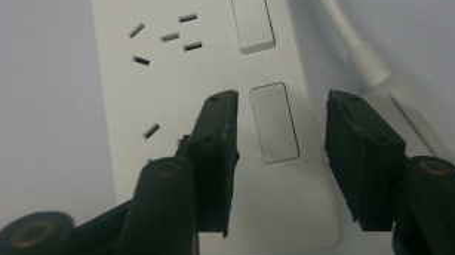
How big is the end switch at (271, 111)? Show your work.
Real size ≈ 3.0 cm
Edge pixels: (266, 84), (282, 161)
Size in pixels = √((282 − 266)² + (161 − 84)²) = 79 px
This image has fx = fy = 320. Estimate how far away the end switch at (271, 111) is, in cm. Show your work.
Depth = focal length × real size ÷ size in pixels = 320 × 3.0 ÷ 79 = 12.2 cm
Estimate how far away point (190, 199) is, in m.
0.060
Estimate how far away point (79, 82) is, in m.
0.168
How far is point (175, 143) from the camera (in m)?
0.130
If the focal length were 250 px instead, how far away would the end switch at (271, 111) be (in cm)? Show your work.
Depth = focal length × real size ÷ size in pixels = 250 × 3.0 ÷ 79 = 9.5 cm
